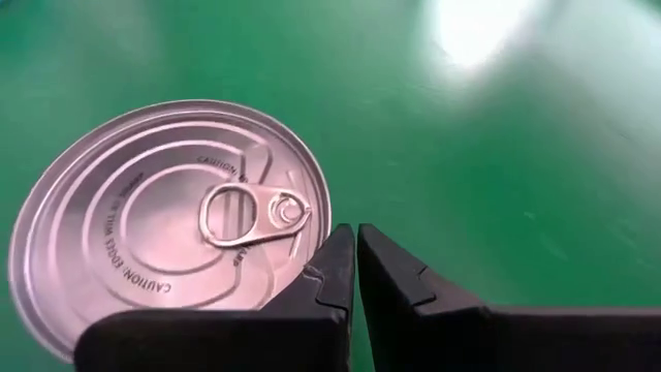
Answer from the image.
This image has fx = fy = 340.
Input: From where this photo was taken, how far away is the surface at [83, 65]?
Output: about 7 in
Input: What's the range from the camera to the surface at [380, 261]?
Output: about 3 in
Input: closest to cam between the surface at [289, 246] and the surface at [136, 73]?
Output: the surface at [289, 246]
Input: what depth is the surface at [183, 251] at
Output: about 5 in
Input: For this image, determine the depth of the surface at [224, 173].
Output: about 5 in
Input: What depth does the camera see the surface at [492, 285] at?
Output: about 5 in
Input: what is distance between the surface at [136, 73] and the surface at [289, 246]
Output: about 5 in
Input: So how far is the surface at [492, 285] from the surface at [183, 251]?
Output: about 5 in
